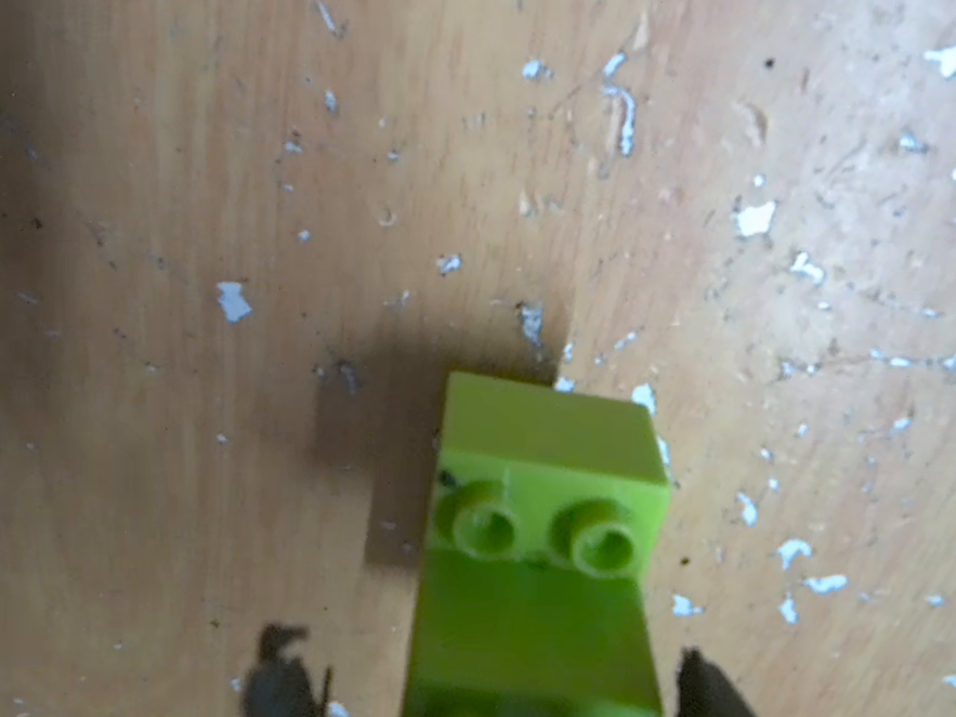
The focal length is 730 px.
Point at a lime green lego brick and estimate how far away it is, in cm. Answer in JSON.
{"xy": [549, 460], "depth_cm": 9.4}
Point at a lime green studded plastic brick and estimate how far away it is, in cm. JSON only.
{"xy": [535, 691], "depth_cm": 8.5}
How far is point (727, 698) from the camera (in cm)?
8.5
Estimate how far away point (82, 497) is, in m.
0.145
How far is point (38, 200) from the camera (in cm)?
11.9
